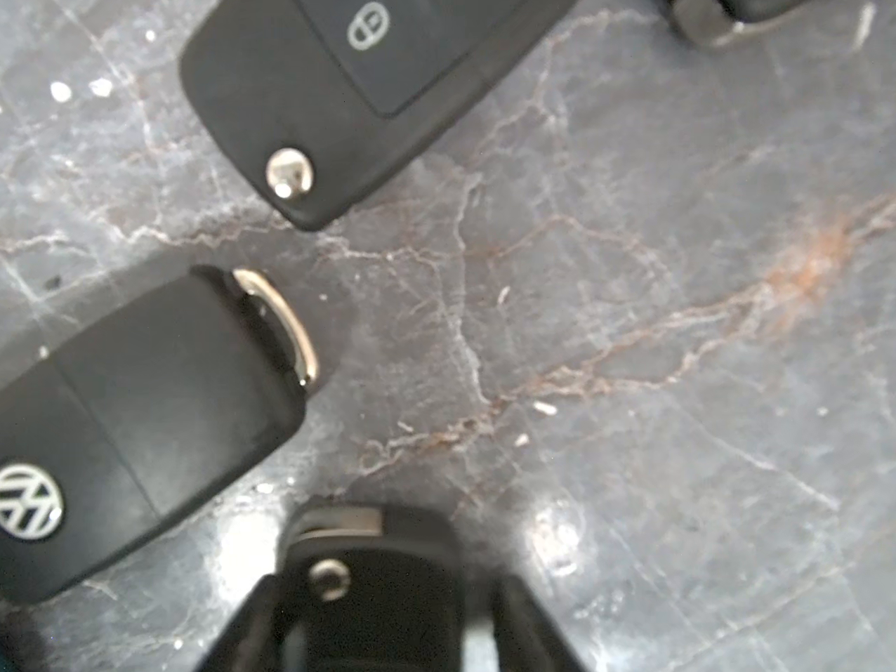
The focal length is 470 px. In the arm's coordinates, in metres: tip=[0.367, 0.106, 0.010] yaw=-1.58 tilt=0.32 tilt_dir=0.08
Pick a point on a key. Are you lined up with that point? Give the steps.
Key: pixel (373, 633)
Spot straight below the gripper: (397, 595)
Error right in the image ≈ -0.004 m
Error up in the image ≈ 0.004 m
Image right, in the arm's axes = (cos(yaw), sin(yaw)) = (cos(-1.58), sin(-1.58)) = (-0.009, -1.000)
Image up, in the arm's axes = (-sin(yaw), cos(yaw)) = (1.000, -0.009)
Move = error right × image right + error up × image up = -0.004 × (-0.009, -1.000) + 0.004 × (1.000, -0.009) = (0.004, 0.004) m
Goal = tip + move = (0.367, 0.106) + (0.004, 0.004) = (0.371, 0.110) m
Distance to move = √(0.004² + 0.004²) = 0.006 m
Lined up (within 0.02 m)? 0.006 < 0.02, so yes
